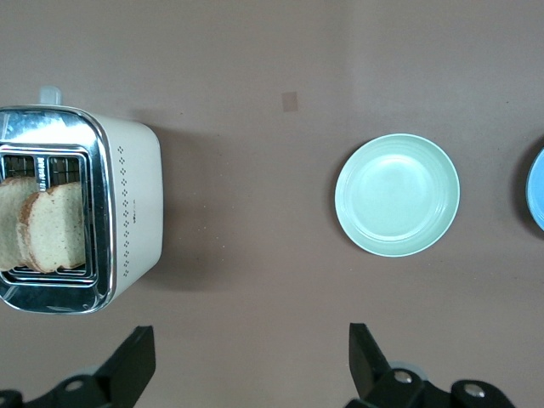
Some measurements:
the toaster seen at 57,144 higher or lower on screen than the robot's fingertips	higher
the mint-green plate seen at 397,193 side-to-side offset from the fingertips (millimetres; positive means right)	211
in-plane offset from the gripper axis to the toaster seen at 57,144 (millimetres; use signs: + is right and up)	-232, 114
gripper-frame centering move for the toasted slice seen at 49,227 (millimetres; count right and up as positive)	-239, 23
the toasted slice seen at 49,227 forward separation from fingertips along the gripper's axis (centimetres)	20
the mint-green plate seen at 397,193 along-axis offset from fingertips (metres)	0.38
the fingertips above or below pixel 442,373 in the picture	above
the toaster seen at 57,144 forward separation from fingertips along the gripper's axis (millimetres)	210
